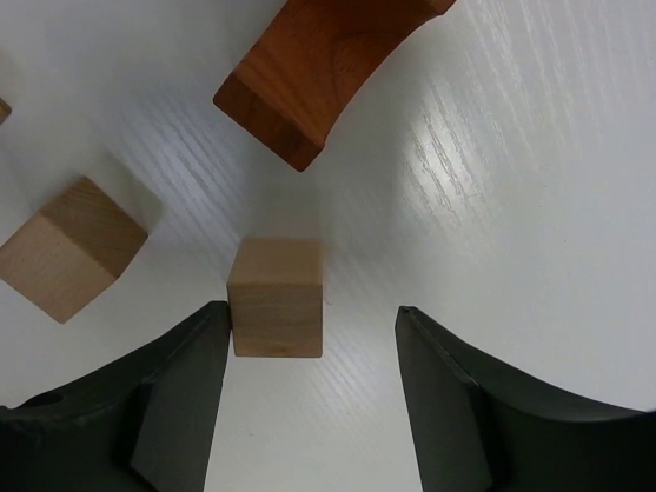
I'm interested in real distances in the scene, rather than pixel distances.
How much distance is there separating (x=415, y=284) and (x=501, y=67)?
79mm

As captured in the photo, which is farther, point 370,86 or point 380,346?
point 380,346

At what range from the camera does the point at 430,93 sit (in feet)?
0.464

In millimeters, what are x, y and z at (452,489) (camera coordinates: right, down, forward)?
(24, 46, 87)

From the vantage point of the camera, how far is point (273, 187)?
0.156 m

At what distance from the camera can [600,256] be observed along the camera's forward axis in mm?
169

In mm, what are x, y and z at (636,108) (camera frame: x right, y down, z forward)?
(95, -42, 144)

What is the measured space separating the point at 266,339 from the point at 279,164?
0.188ft

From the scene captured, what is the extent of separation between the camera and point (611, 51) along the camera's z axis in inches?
5.35

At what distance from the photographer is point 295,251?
15.8 centimetres

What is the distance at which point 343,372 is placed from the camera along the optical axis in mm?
197

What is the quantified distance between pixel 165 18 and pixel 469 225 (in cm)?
11.6

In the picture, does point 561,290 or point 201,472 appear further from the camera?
point 561,290

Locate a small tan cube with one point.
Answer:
(277, 298)

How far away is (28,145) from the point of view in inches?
5.81

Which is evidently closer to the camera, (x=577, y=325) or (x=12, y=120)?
(x=12, y=120)

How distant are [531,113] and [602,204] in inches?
1.71

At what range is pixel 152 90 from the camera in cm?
14.0
